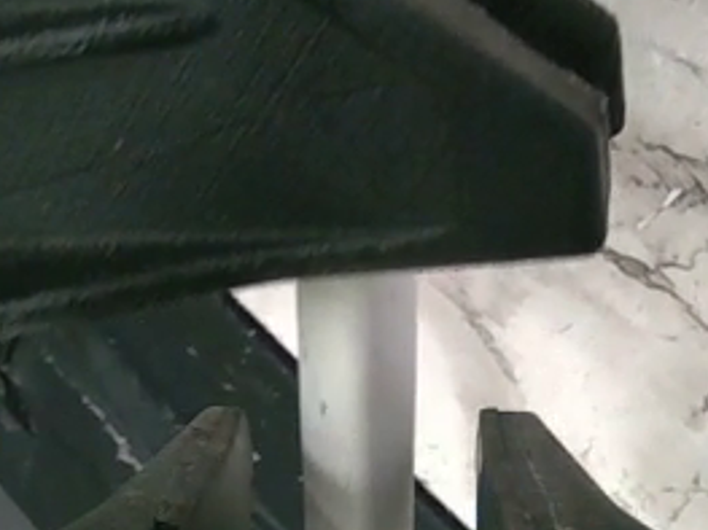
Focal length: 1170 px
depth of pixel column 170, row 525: 4.0 in.
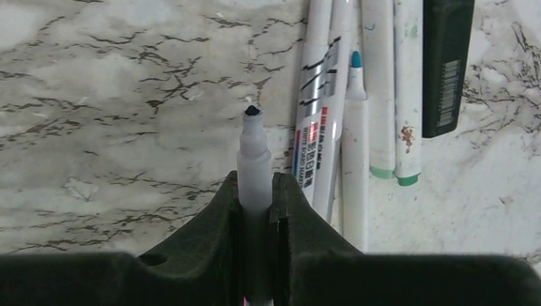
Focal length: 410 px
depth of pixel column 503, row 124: 8.9 in.
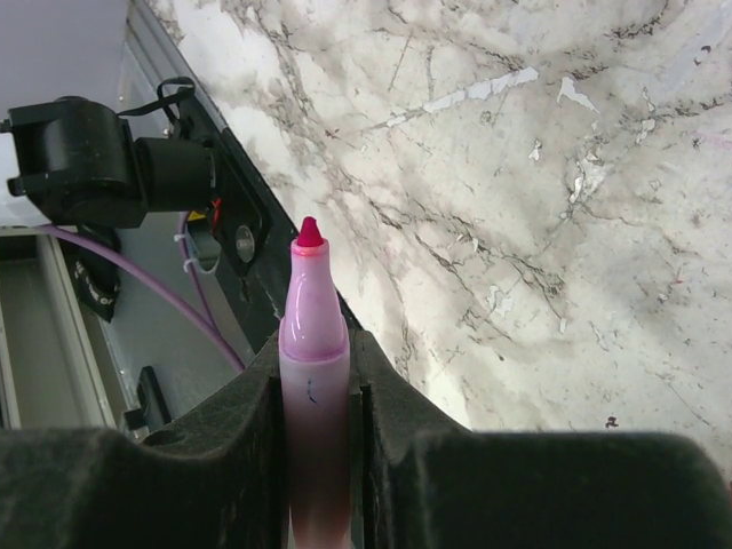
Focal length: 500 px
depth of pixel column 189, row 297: 20.8 in.
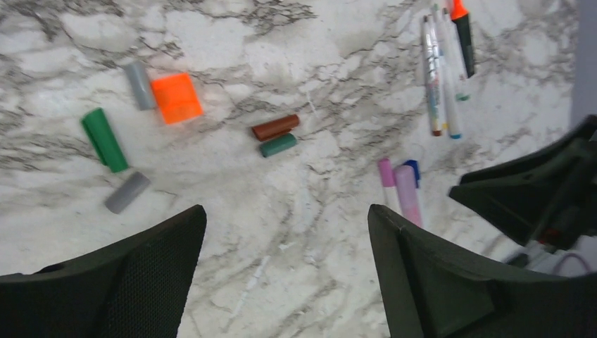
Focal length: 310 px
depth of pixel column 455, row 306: 2.7 in.
